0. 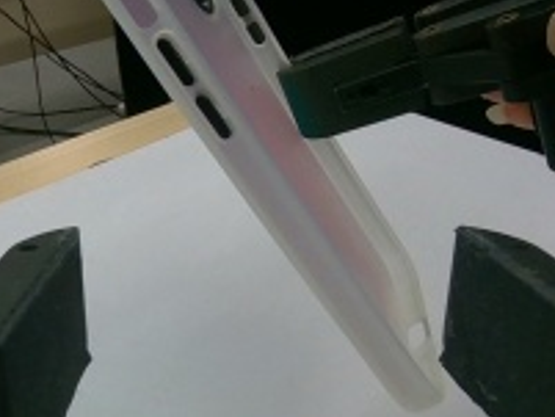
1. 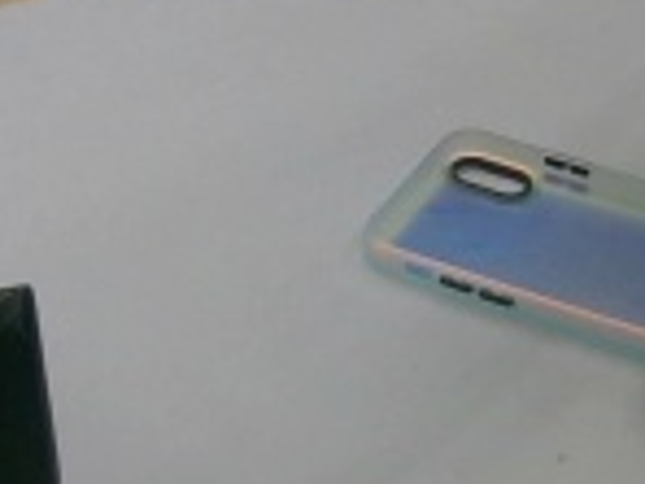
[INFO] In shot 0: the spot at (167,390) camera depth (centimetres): 29
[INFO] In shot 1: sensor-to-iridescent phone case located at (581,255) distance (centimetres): 30
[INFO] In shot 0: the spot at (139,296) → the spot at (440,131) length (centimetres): 34
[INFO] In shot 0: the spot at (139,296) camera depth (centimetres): 35
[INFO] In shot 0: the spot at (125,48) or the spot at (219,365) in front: spot at (219,365)
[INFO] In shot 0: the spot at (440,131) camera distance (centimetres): 57
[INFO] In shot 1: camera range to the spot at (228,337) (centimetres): 27
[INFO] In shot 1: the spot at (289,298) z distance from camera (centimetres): 29
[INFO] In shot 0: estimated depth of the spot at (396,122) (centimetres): 58
